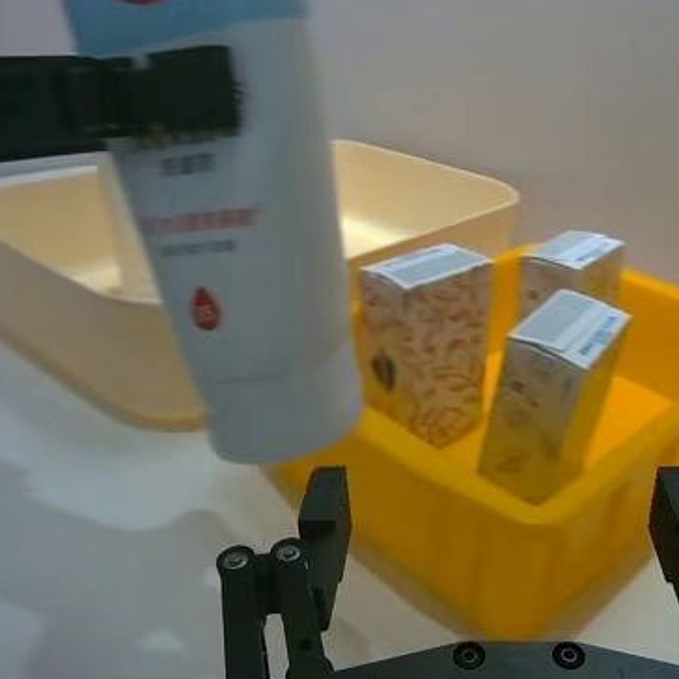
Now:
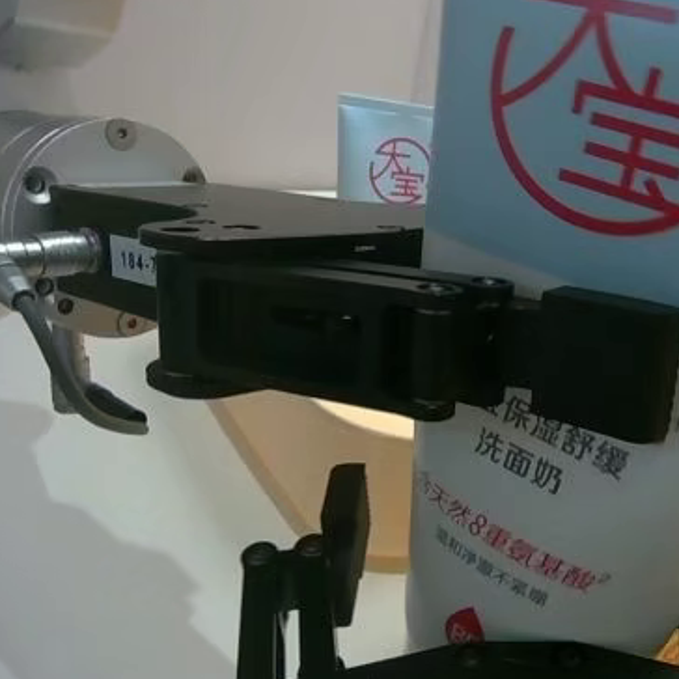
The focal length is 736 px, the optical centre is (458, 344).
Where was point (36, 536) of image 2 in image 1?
out of view
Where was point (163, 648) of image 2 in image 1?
[8, 518]
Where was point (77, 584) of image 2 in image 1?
out of view
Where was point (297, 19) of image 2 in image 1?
out of view
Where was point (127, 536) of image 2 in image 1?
out of view
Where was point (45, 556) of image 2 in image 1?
out of view
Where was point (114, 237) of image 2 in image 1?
out of view
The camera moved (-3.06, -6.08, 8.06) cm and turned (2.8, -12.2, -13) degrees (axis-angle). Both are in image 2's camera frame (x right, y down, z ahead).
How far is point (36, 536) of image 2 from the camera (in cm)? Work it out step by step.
Match in image 1: out of view, so can't triangulate
Estimated depth: about 31.7 cm
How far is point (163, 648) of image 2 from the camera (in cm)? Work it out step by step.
Match in image 1: (8, 518)
Lens distortion: small
With the camera's turn undone = (8, 518) rotated by (-2.8, 12.2, 13) degrees = (169, 457)
Disparity in y = 457 - 648 = -191 px
Pixels from centre = 457 - 344 = 113 px
Depth = (focal length * move down - pixels from centre * move ahead) / disparity = (736 * (-6.08) - 113 * 8.06) / (-191) = (-4474.88 - 910.78) / (-191) = -5385.66 / (-191) = 28.2 cm
